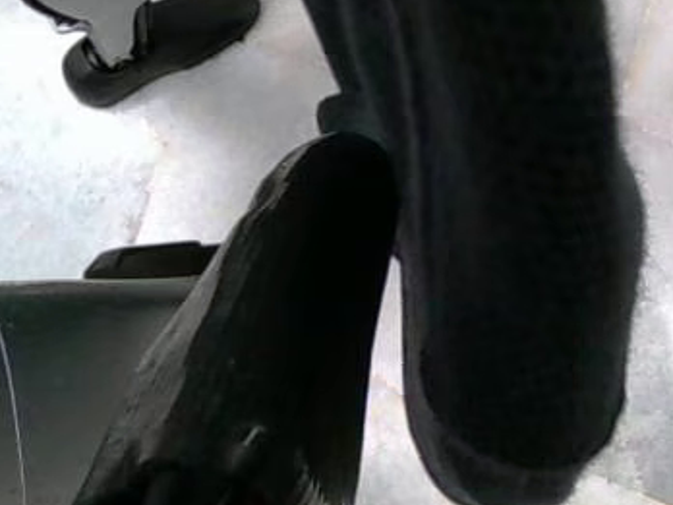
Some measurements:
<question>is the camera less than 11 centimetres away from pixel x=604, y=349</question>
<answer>Yes.</answer>
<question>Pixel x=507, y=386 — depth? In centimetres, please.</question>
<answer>~6.1 centimetres.</answer>
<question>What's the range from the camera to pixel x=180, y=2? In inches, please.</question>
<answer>~27.7 inches.</answer>
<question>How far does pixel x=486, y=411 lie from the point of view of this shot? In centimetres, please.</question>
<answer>~6.4 centimetres.</answer>
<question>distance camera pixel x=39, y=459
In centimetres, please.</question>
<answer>~21.9 centimetres.</answer>
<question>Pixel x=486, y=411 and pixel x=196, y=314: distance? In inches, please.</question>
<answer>~1.0 inches.</answer>
